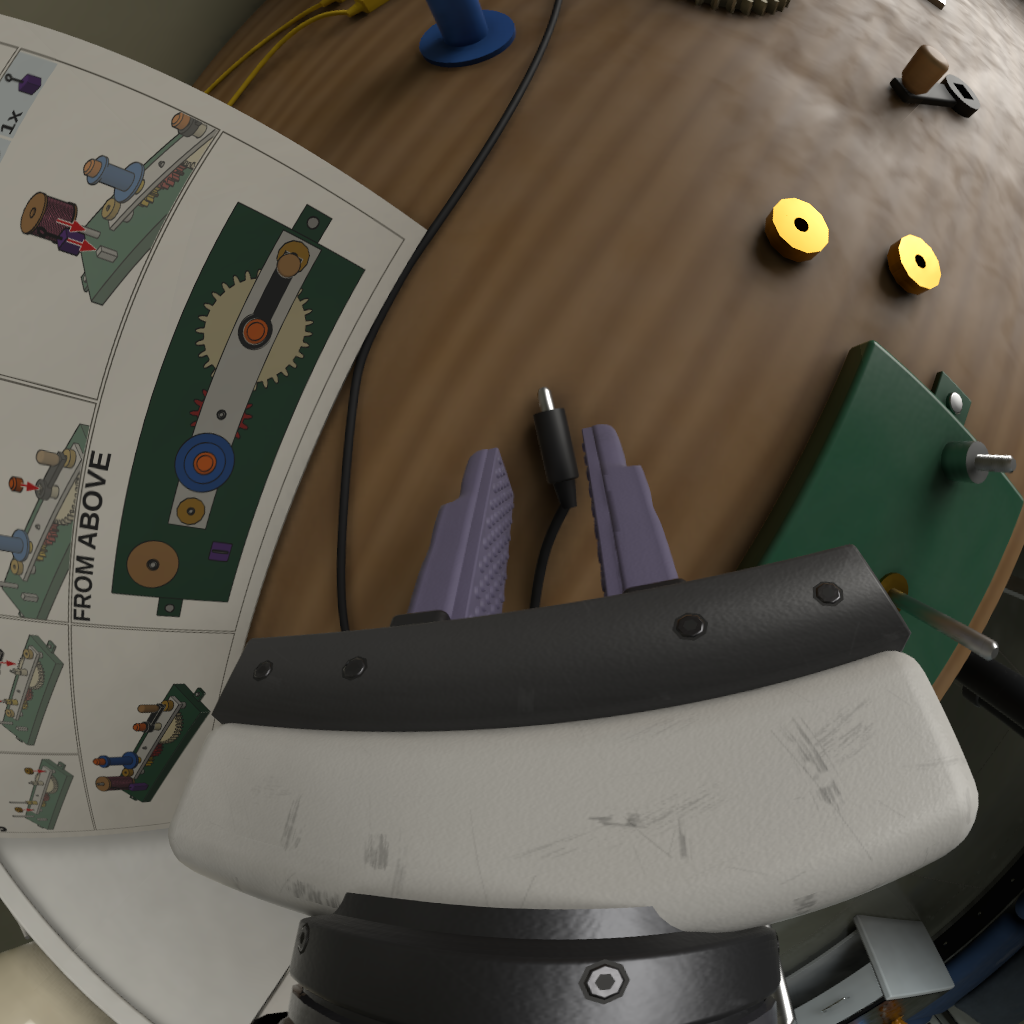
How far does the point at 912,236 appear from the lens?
0.12 metres

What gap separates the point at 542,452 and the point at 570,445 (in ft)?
0.03

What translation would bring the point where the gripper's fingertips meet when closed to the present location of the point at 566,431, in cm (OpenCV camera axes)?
(0.8, -1.3, 1.1)

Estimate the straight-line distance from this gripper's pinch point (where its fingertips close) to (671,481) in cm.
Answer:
5.2

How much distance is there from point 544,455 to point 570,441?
0.01 meters

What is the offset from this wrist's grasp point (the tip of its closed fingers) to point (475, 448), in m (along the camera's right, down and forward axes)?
(-0.026, -0.009, 0.027)

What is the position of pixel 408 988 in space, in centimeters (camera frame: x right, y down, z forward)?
(-0.8, 3.9, 2.2)

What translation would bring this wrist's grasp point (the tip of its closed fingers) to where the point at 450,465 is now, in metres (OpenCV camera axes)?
(-0.036, -0.002, 0.030)

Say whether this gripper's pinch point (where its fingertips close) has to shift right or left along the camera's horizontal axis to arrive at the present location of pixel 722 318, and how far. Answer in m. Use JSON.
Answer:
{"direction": "right", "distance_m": 0.070}

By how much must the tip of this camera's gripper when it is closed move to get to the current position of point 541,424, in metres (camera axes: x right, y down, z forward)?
(-0.001, -0.015, 0.011)

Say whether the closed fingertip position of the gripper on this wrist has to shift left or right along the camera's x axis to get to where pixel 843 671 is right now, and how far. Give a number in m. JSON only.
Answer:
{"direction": "right", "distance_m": 0.028}

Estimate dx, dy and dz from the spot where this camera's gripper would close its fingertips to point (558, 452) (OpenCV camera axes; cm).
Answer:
(0.5, -0.5, 1.0)

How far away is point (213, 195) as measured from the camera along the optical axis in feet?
0.34

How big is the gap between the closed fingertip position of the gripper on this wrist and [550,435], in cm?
1.5

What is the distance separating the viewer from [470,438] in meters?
0.18

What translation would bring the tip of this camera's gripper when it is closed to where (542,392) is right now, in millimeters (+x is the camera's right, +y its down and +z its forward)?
(0, -27, 11)

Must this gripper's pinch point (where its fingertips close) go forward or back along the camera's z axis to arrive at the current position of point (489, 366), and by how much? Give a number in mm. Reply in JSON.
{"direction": "forward", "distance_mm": 22}

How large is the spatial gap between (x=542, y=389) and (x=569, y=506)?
44 mm

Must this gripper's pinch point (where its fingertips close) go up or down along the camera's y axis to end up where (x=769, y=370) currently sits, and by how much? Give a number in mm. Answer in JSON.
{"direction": "up", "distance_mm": 39}

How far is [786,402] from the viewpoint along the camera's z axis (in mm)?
155
